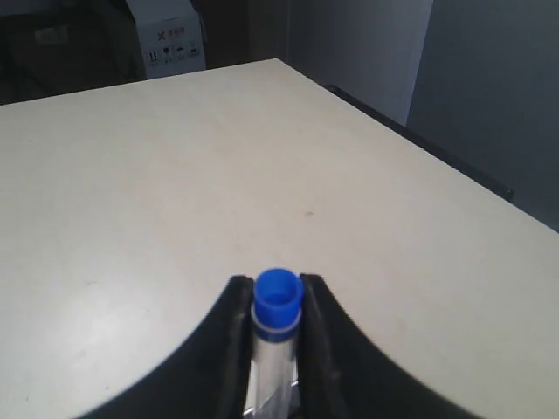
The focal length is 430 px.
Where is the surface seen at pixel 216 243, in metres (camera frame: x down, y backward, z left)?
(0.047, -0.389, 0.056)

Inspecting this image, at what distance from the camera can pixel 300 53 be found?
52.89 inches

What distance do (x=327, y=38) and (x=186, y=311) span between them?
101.8 centimetres

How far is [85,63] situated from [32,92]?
0.304 meters

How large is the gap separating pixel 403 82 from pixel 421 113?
0.278 ft

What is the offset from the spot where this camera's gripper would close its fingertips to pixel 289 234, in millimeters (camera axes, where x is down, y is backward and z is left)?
(8, -281, -11)

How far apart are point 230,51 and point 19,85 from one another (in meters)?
0.701

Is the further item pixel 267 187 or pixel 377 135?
pixel 377 135

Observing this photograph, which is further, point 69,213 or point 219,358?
point 69,213

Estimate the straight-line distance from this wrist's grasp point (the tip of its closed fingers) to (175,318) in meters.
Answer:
0.227

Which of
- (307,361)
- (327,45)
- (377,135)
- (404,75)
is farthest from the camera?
(327,45)

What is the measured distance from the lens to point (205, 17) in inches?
58.30

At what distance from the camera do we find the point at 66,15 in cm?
144.4

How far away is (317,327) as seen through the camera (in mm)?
88

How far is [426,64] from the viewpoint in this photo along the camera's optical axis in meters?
0.893

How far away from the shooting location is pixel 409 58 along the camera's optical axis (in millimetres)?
932

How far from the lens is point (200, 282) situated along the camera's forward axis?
352 millimetres

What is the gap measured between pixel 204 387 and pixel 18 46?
5.295 ft

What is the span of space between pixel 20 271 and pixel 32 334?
0.233 ft

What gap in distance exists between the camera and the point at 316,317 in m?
0.092

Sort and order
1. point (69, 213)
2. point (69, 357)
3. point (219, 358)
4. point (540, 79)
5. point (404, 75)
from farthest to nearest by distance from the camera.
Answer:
point (404, 75) > point (540, 79) > point (69, 213) > point (69, 357) > point (219, 358)

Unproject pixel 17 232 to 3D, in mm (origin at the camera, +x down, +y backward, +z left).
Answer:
(37, -394, 236)

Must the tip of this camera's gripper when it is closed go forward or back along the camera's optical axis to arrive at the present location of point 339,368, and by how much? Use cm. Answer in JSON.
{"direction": "back", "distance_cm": 4.7}

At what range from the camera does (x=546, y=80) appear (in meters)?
0.678

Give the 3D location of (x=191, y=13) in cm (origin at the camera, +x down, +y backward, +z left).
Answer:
(-54.3, -132.0, 26.4)

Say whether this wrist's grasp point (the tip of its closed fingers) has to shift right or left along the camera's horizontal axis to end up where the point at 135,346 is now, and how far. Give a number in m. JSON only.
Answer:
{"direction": "left", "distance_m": 0.099}

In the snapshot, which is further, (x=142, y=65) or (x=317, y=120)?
(x=142, y=65)
